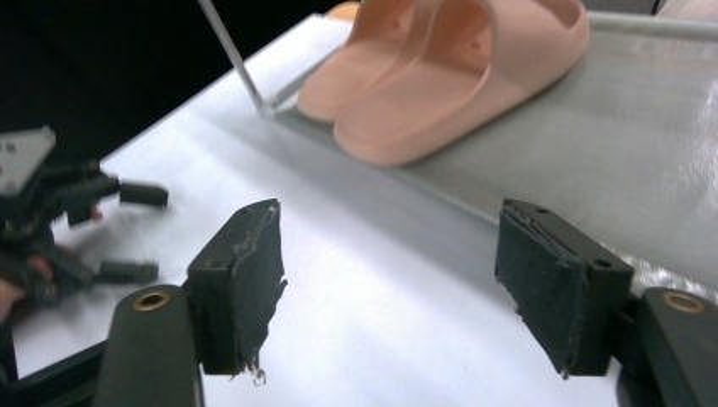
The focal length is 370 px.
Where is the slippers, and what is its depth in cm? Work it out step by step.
Position in the image: (439, 72)
Edges: (305, 83), (552, 83)
Apparent span = 552 - 305 = 247 px
Physical span ≈ 22.6 cm
Distance = focal length · physical span / apparent span = 370 · 22.6 / 247 = 33.9 cm
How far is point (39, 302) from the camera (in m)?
0.25
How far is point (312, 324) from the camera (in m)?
0.24
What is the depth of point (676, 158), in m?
0.23
